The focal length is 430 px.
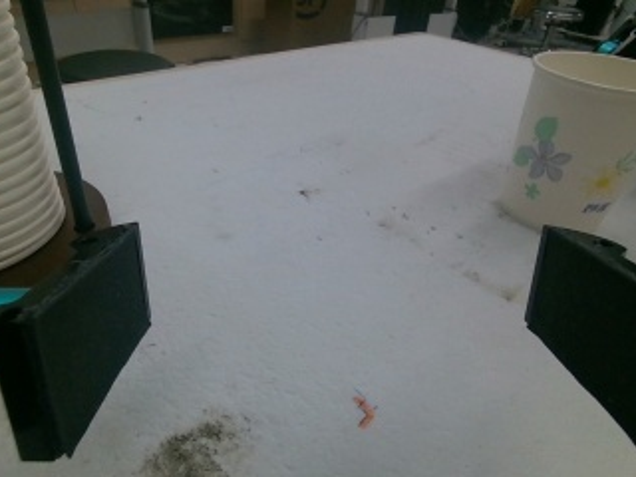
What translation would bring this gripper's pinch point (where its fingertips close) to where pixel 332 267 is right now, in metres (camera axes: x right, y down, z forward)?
(0.002, 0.006, 0.084)

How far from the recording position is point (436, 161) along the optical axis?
0.983 ft

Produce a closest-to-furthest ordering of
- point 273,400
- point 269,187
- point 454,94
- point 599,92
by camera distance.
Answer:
point 273,400
point 599,92
point 269,187
point 454,94

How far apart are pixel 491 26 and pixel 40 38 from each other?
4.205m

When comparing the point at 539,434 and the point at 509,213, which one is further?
the point at 509,213

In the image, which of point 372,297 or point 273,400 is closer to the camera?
point 273,400

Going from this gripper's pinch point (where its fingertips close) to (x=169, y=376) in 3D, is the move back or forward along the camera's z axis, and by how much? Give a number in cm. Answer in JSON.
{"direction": "forward", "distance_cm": 2.9}

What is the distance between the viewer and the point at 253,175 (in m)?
0.260

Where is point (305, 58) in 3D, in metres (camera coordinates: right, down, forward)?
(-0.015, -0.205, 0.490)

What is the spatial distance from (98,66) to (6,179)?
43.95 inches

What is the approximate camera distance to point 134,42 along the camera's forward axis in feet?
5.713

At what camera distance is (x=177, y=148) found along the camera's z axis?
0.279 metres

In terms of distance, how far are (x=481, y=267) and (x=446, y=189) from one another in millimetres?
74

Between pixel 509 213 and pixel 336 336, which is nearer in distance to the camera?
pixel 336 336

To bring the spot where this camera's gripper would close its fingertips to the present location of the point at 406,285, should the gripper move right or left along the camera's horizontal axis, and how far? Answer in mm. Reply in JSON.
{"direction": "right", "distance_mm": 35}

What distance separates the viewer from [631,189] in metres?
0.296

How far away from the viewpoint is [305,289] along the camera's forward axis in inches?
7.27

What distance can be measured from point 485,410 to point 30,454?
0.132 m

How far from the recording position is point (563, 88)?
0.194 meters

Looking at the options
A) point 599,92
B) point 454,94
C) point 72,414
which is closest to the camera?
point 72,414

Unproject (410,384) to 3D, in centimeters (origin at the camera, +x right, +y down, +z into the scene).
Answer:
(3.2, 5.1, 15.2)

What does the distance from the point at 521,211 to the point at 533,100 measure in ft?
0.200

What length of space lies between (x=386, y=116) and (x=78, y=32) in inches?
67.42

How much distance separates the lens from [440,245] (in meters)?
0.221

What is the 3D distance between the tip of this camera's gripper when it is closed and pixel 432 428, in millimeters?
67

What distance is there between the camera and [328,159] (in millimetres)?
286

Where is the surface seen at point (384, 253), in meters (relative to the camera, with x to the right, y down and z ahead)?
(0.032, 0.007, 0.211)
